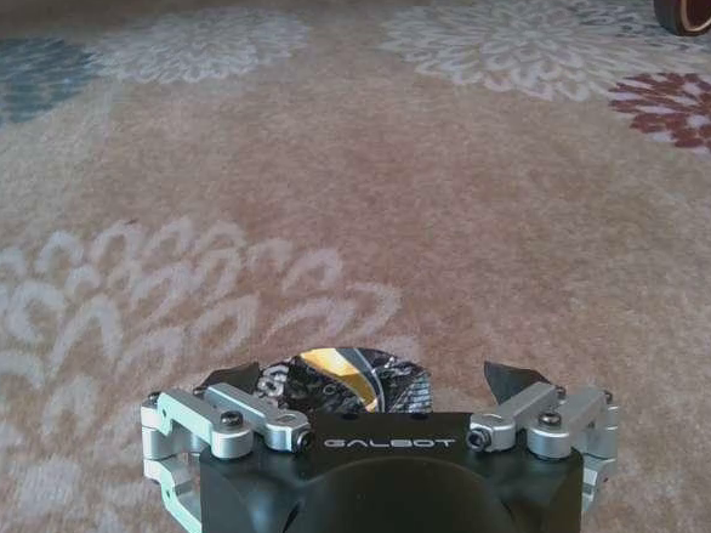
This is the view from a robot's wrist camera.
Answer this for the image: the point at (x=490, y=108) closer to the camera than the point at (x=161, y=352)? no
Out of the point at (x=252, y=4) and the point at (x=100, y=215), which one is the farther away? It would be the point at (x=252, y=4).
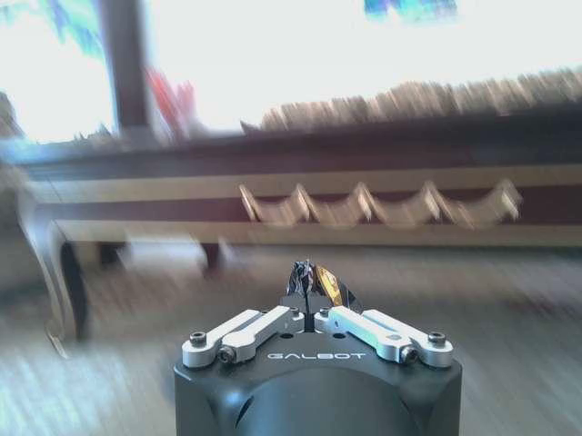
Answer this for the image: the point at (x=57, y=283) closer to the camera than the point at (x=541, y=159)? no
